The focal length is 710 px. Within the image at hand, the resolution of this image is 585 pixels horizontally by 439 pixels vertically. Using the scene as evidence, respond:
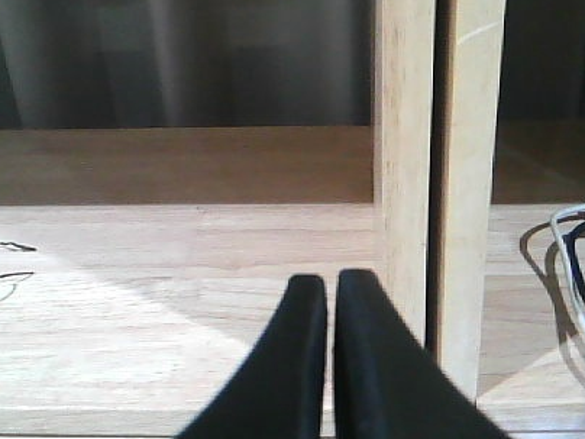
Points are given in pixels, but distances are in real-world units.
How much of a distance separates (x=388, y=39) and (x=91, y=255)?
0.260 metres

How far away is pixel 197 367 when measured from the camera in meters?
0.351

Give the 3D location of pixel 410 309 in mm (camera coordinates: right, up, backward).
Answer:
(48, -36, -293)

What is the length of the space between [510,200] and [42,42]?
1.403ft

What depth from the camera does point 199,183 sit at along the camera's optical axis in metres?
0.507

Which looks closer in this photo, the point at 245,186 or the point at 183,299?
the point at 183,299

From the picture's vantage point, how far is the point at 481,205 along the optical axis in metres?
0.272

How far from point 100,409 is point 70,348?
46mm

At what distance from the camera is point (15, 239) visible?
0.455 metres

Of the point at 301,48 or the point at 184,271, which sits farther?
the point at 301,48

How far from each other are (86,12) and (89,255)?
0.288 metres

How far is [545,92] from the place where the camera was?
61.3 cm

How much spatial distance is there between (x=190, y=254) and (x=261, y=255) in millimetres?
42

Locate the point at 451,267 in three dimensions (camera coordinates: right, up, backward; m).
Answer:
(0.063, -0.019, -0.288)

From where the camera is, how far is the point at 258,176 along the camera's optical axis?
1.680ft

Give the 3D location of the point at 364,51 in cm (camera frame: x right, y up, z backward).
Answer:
(6.4, 15.1, -63.1)

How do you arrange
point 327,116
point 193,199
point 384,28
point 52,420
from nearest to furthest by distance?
1. point 384,28
2. point 52,420
3. point 193,199
4. point 327,116

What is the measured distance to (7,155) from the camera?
0.559 m

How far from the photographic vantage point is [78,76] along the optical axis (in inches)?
25.87

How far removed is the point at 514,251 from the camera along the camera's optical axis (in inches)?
16.39

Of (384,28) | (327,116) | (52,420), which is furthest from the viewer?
(327,116)

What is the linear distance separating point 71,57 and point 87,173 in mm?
172

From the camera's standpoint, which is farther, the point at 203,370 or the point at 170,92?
the point at 170,92
